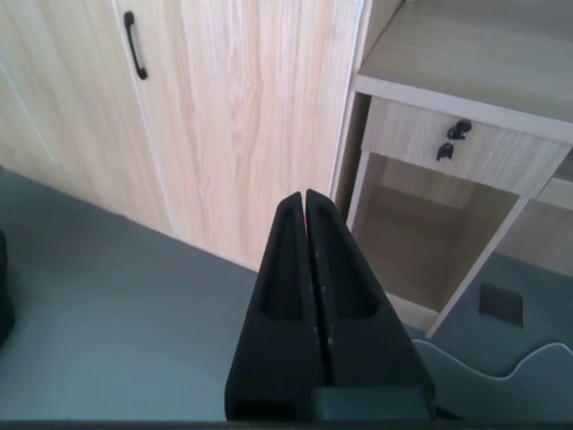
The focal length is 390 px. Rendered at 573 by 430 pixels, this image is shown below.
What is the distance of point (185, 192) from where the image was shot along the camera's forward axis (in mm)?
1037

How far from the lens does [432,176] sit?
4.025 ft

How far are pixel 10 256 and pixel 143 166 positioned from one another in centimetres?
58.4

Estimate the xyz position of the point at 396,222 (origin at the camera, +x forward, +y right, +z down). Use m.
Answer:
(1.246, 0.341, 0.026)

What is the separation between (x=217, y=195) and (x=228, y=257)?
9.72 inches

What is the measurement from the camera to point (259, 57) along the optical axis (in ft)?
2.273

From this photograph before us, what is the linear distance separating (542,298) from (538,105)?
2.794ft

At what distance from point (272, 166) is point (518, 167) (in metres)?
0.449

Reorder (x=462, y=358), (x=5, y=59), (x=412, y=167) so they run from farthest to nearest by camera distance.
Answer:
(x=412, y=167) > (x=462, y=358) > (x=5, y=59)

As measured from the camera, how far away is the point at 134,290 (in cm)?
114.6

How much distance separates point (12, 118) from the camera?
1139 millimetres

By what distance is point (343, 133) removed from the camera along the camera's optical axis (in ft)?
2.422

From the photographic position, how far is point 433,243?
1199 mm

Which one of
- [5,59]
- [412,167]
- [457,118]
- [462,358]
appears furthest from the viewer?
[412,167]

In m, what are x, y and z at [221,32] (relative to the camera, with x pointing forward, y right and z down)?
(0.688, -0.113, -0.316)

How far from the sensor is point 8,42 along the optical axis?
0.924 meters

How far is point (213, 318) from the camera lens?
43.72 inches

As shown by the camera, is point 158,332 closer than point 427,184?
Yes

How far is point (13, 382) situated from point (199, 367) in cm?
47.3

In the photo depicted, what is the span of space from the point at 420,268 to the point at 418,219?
178 mm

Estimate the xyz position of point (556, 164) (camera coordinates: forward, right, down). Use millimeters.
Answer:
(653, 428, -80)

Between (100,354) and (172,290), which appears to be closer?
(100,354)

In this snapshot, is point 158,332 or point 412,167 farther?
point 412,167
